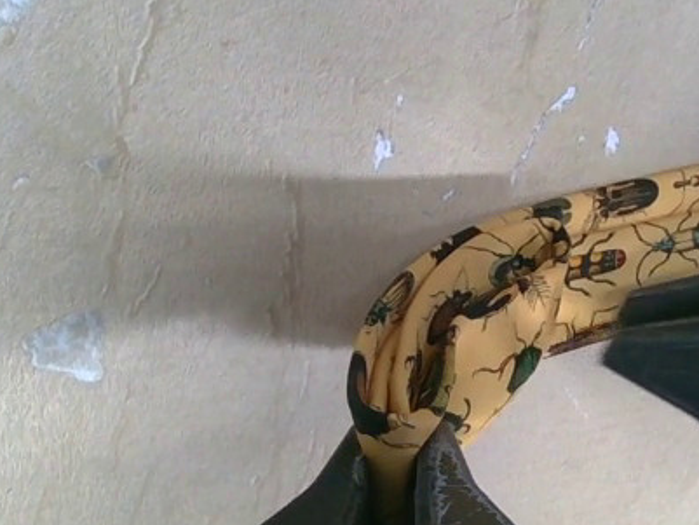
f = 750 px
The z-distance from the camera to the spot at (189, 98) is 16.8 centimetres.
Measured from the camera, the spot at (182, 255) is 17.8 centimetres away.
The spot at (298, 39) sits 17.2 centimetres from the camera.
As far as I can tell, the spot at (522, 95) is 19.5 centimetres from the camera.
The spot at (140, 316) sits 17.9 centimetres from the camera.
In camera coordinates, the spot at (654, 381) has a depth of 18.0 centimetres.
